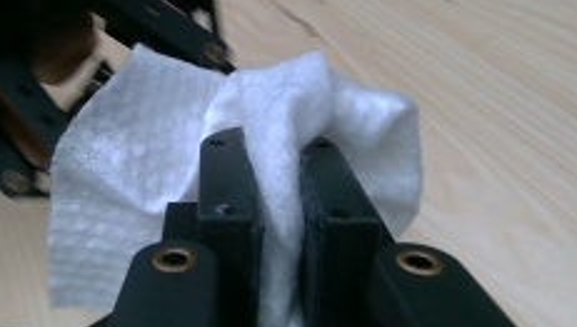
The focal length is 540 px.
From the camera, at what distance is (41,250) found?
0.847 ft

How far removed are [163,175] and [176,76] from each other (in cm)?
2.2

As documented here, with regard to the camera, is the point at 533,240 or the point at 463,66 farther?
the point at 463,66

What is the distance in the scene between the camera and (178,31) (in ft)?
0.525

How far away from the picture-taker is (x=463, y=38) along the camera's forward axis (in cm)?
32.3

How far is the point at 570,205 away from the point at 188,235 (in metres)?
0.205

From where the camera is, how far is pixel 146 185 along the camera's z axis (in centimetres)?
11.1

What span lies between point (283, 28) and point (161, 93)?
0.826ft

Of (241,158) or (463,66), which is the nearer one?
(241,158)

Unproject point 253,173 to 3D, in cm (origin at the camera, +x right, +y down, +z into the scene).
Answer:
(-0.6, 0.2, 9.0)

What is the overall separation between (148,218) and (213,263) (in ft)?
0.157

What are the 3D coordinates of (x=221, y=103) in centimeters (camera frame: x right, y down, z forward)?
(-1.4, -1.2, 11.0)

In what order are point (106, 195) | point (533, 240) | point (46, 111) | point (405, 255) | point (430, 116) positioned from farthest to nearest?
1. point (430, 116)
2. point (533, 240)
3. point (46, 111)
4. point (106, 195)
5. point (405, 255)

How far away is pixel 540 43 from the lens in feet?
1.020

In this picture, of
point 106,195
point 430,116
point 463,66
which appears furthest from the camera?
point 463,66

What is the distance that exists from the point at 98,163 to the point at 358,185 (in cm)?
5.4

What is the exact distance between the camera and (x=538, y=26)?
32.1cm

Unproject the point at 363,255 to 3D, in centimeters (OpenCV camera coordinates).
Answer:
(1.0, 1.2, 7.7)

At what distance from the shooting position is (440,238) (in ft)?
0.785

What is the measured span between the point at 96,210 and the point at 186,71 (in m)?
0.036

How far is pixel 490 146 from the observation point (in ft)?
0.882

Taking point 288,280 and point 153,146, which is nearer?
point 288,280

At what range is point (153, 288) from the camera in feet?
0.207
